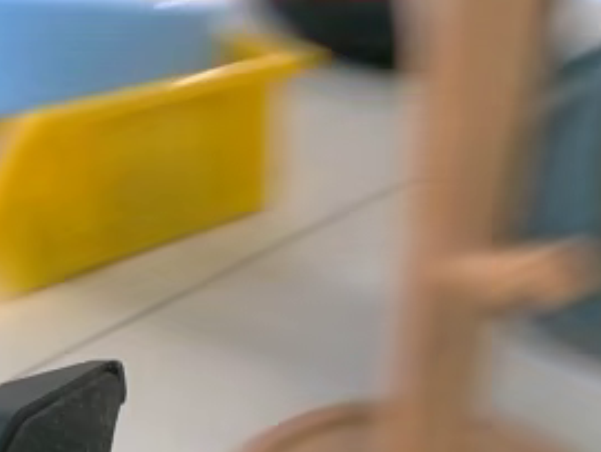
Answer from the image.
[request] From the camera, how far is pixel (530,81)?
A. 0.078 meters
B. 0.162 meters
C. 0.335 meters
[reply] B
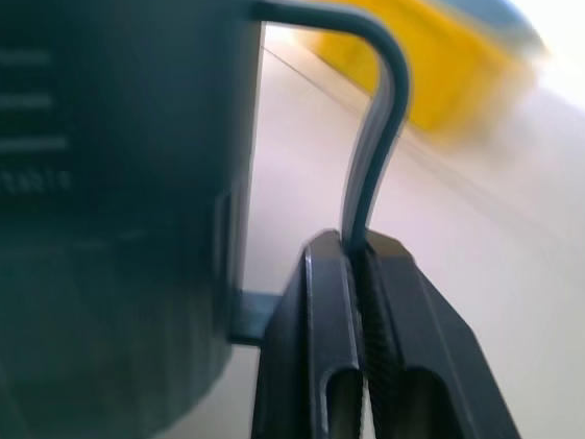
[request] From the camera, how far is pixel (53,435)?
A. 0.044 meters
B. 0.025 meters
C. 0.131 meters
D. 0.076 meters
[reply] D
